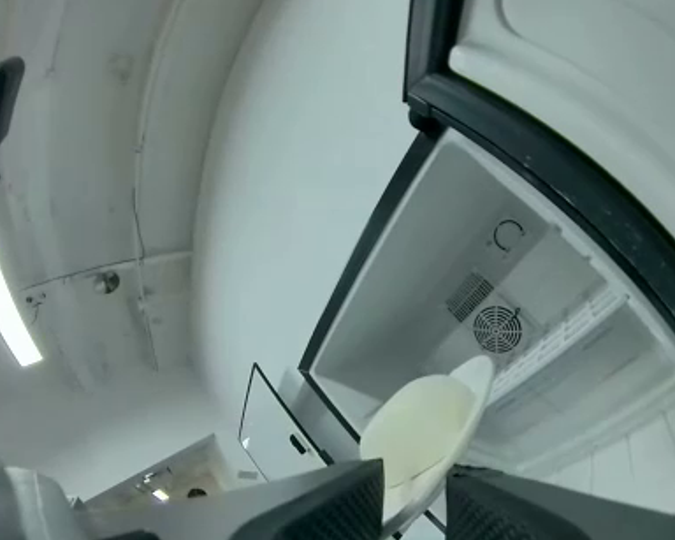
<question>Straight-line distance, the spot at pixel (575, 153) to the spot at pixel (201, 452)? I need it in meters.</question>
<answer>I get 3.786 meters.</answer>
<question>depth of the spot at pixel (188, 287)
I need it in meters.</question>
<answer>Depth: 2.447 meters.</answer>
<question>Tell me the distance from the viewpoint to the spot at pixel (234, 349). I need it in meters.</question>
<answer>It's roughly 1.859 meters from the lens.</answer>
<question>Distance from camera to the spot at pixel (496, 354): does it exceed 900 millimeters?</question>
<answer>no</answer>
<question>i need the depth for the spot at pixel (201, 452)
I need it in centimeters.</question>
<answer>Depth: 266.3 centimeters.</answer>
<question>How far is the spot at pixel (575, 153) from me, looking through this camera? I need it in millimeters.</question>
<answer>Estimated at 98 millimeters.</answer>
